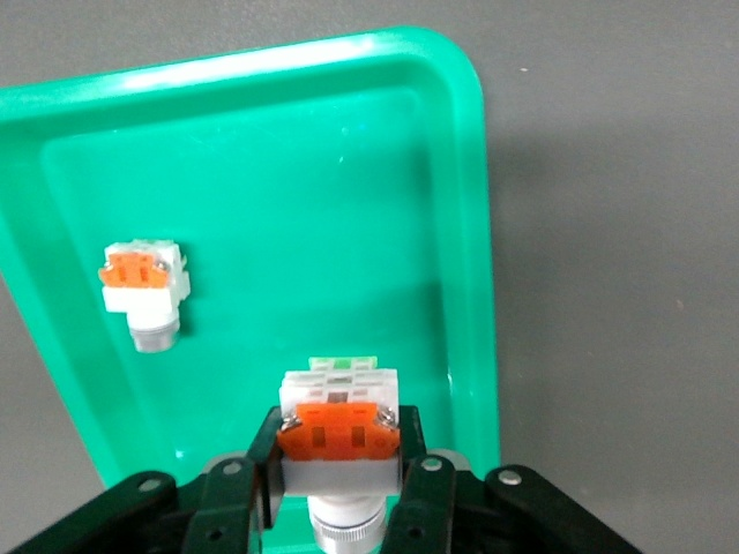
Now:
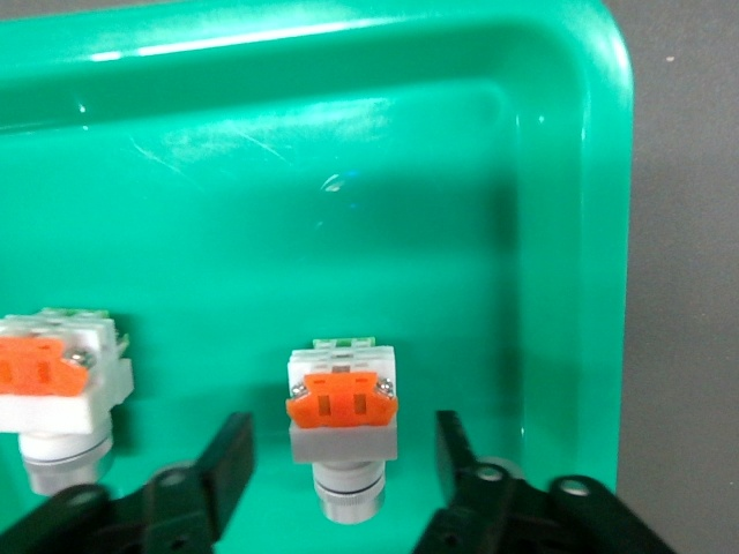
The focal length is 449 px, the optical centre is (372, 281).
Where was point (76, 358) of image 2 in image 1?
[161, 267]
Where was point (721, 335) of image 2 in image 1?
[574, 252]
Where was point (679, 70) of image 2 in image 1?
[532, 77]
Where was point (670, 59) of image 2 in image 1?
[524, 70]
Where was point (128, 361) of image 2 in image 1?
[187, 273]
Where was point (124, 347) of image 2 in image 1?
[184, 264]
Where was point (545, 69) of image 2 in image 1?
[434, 84]
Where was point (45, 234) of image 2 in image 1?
[134, 192]
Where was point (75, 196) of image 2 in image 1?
[152, 167]
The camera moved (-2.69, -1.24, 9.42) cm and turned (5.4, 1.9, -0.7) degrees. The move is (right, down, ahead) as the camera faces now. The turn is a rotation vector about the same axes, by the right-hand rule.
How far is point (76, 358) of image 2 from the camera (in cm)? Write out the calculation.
Same point in image 1: (161, 267)
Lens distortion: small
Corrected for the turn = (161, 267) rotated by (-5.4, -1.9, 0.7) degrees = (142, 307)
Disparity in x = 142 - 76 = 66 px
Pixels from centre = 142 - 372 = -230 px
Depth = (focal length × move right - pixels from centre × move ahead) / disparity = (449 × (-2.69) - (-230) × 9.42) / 66 = (-1207.81 - (-2166.6)) / 66 = 958.79 / 66 = 14.5 cm
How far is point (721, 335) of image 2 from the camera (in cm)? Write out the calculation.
Same point in image 1: (574, 252)
Lens distortion: small
Corrected for the turn = (574, 252) rotated by (-5.4, -1.9, 0.7) degrees = (556, 297)
Disparity in x = 556 - 721 = -165 px
Pixels from centre = 556 - 372 = 184 px
Depth = (focal length × move right - pixels from centre × move ahead) / disparity = (449 × (-2.69) - 184 × 9.42) / (-165) = (-1207.81 - 1733.28) / (-165) = -2941.09 / (-165) = 17.8 cm
